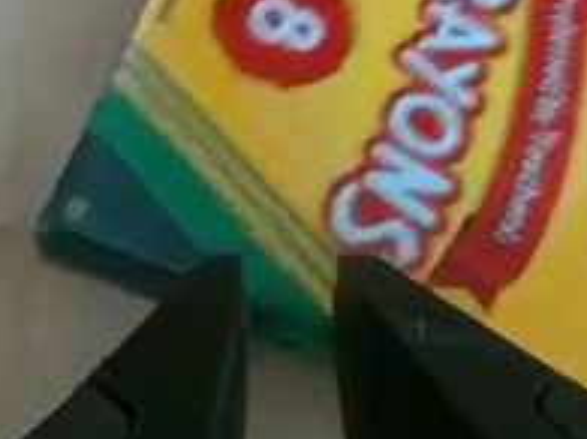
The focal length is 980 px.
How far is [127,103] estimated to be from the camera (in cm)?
12.0

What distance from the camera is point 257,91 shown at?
0.400ft

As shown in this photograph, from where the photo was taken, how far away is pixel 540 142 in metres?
0.123

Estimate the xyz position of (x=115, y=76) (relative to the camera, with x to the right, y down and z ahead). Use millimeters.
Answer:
(-23, -18, 121)

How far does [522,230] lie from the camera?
4.69 inches

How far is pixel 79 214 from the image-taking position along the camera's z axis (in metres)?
0.116

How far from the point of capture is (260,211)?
117 millimetres

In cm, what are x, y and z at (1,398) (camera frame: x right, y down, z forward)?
(-3.5, 2.1, 11.7)

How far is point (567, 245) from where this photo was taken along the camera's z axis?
0.119m

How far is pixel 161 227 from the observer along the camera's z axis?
0.381 ft

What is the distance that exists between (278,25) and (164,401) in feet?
0.214

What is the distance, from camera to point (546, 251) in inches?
4.67

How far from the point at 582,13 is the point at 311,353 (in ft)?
0.186

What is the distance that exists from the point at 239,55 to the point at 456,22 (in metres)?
0.029

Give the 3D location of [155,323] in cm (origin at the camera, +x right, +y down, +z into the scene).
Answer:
(-1.2, 0.9, 8.7)
